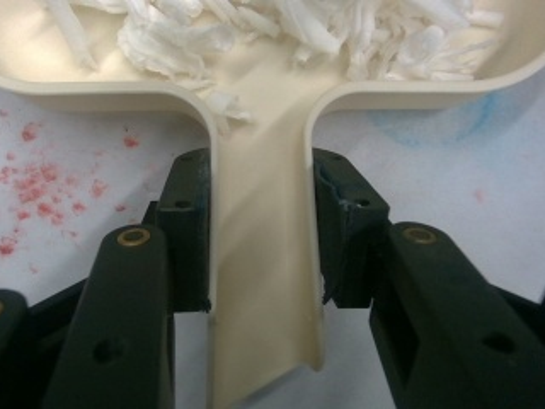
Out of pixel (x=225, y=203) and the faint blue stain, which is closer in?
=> pixel (x=225, y=203)
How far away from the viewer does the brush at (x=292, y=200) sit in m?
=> No brush in view
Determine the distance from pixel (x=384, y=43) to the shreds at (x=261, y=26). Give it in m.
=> 0.04
